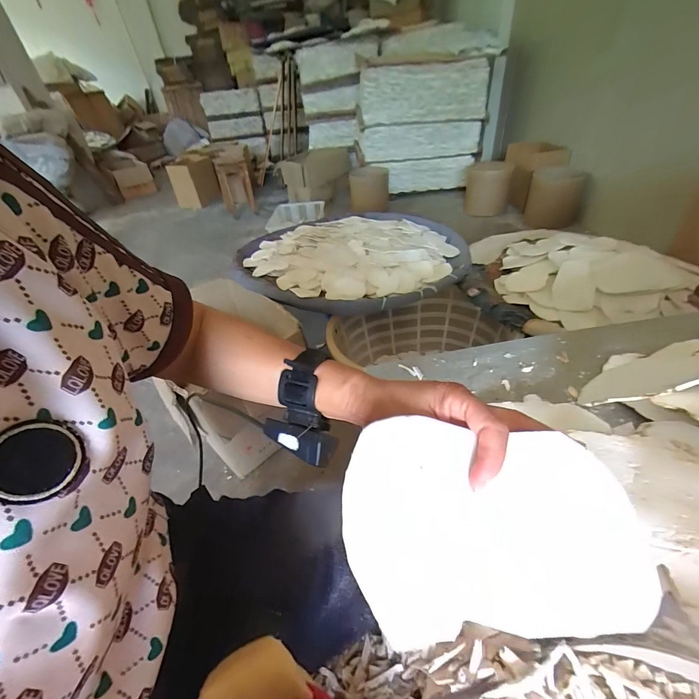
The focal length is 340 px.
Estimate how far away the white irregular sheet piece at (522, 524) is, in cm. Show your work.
Endpoints: (341, 534), (644, 534)
Real size ≈ 19.6 cm
Size in the image = 644 − 341 = 303 px
Depth = focal length × real size / size in the image = 340 × 19.6 / 303 = 22.0 cm
